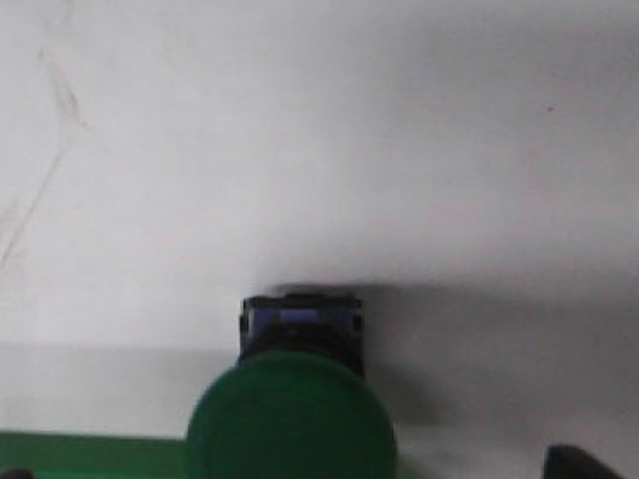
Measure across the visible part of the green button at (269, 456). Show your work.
Actual size ≈ 3.9 cm
Endpoints: (187, 456), (396, 456)
Apparent size = 396 − 187 = 209 px
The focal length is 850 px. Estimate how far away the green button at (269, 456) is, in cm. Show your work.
Depth = focal length × actual size ÷ apparent size = 850 × 3.9 ÷ 209 = 15.9 cm
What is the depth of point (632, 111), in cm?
21.5
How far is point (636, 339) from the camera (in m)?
0.22
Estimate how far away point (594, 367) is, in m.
0.23
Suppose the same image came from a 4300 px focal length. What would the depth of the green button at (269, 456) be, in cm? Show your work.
Depth = focal length × actual size ÷ apparent size = 4300 × 3.9 ÷ 209 = 80.2 cm
